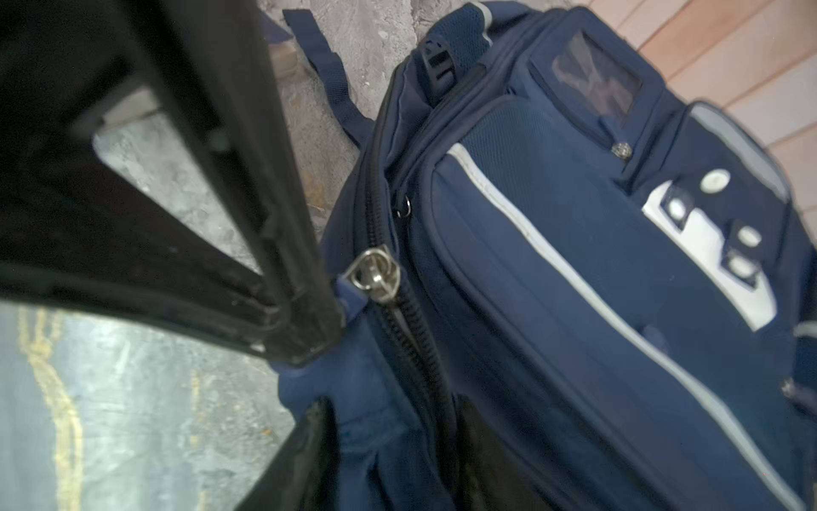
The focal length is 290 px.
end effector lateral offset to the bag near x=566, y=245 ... right 0.095 m
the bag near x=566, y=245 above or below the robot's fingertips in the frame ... above
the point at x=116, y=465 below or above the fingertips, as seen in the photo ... below
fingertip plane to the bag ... 0.072 m
